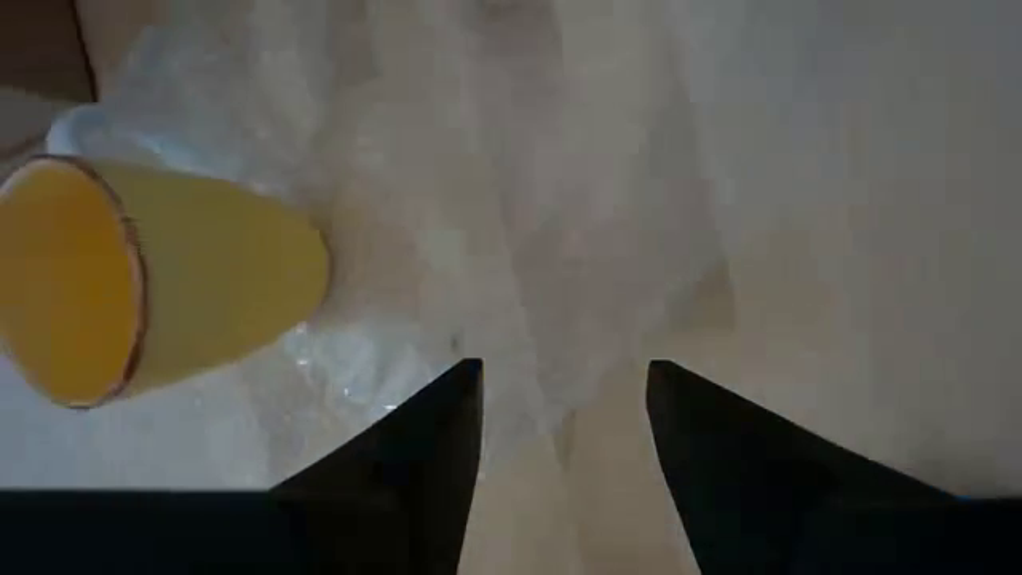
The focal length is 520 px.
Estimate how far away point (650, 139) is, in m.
0.21
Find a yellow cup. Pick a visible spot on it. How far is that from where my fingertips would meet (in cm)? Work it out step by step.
Where the fingertips would meet: pixel (563, 383), depth ~ 11.0 cm
Yellow cup: pixel (165, 269), depth ~ 17.1 cm
Forward = object depth - fingertip depth = 17.1 - 11.0 = 6.1 cm
Right of the fingertips ~ -12.7 cm
Down from the fingertips ~ -2.7 cm
Straight-line distance = sqrt(forward**2 + right**2 + down**2) = sqrt(6.1**2 + (-12.7)**2 + (-2.7)**2) = 14.3 cm
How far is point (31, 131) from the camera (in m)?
0.30
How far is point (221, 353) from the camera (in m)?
0.21
